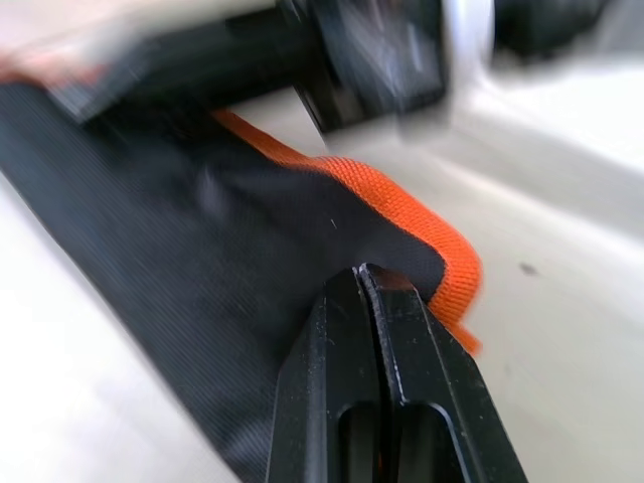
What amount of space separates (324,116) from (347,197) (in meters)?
0.025

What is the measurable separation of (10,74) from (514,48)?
0.163 meters

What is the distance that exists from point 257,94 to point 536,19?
0.261 feet

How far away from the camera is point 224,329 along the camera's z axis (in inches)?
3.34

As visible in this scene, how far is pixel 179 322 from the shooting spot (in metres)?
0.086

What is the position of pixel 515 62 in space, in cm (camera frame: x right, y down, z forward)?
(5.6, -5.1, 11.3)

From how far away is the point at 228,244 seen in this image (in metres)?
0.100

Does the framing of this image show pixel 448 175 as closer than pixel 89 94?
No

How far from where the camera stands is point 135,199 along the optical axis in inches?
4.11

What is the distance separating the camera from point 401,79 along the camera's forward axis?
91 millimetres

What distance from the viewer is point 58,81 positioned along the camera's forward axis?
0.127 meters

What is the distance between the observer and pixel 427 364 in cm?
6.1

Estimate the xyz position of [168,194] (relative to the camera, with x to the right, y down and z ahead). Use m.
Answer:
(-0.042, -0.012, 0.108)

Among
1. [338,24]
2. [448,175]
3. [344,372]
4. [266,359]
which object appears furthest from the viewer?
[448,175]

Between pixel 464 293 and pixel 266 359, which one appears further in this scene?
pixel 464 293

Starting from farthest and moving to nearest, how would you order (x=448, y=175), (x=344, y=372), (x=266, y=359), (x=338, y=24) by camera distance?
(x=448, y=175), (x=338, y=24), (x=266, y=359), (x=344, y=372)

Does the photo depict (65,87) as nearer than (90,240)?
No

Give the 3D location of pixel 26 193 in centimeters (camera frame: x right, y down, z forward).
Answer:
(-8.4, -1.3, 11.1)

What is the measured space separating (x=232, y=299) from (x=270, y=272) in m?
0.012

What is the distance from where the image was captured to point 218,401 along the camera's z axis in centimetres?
7.7

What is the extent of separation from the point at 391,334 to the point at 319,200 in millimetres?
61

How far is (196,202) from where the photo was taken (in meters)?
0.108

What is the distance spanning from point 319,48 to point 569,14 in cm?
6.8
